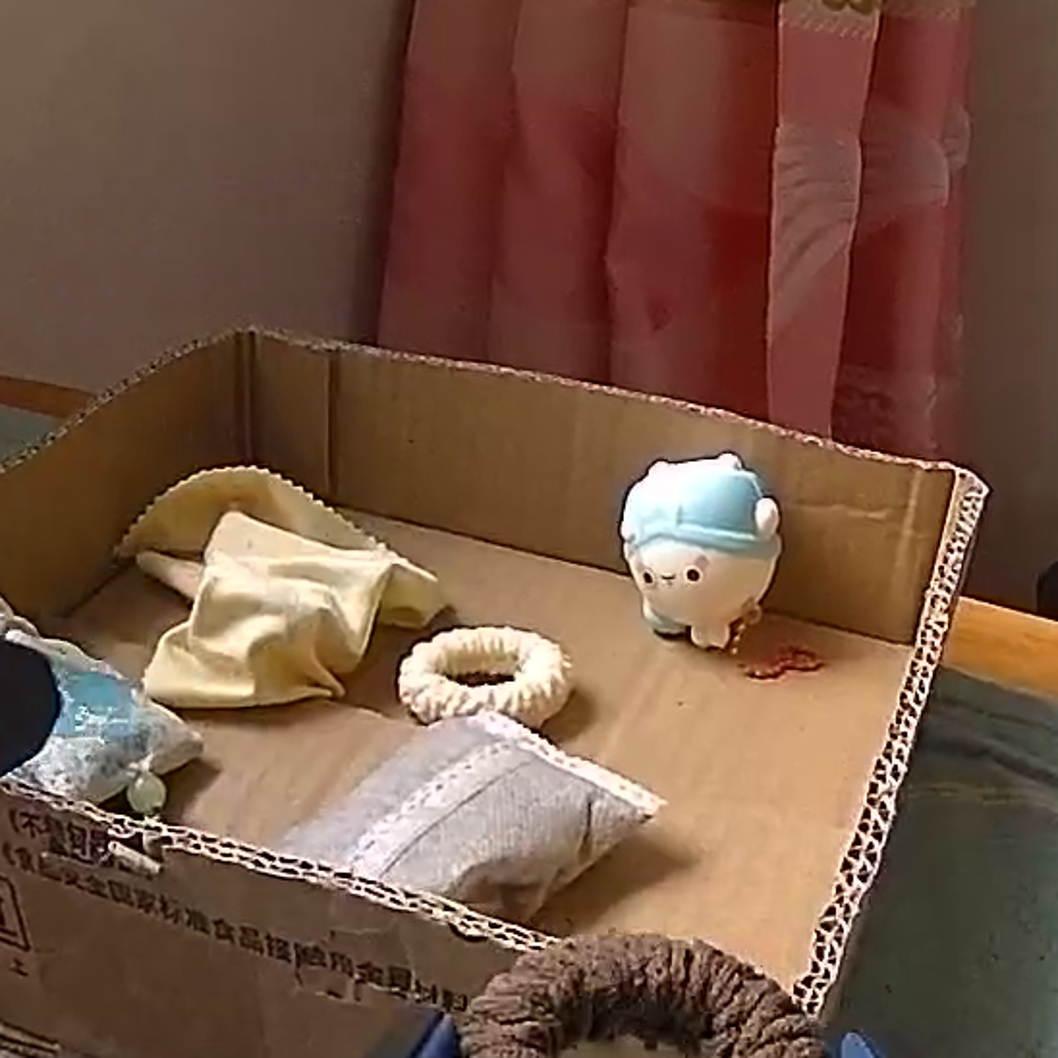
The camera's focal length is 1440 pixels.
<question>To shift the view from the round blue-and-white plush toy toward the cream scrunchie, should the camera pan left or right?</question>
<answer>left</answer>
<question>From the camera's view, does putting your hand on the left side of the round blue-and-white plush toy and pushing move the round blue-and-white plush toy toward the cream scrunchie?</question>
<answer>no</answer>
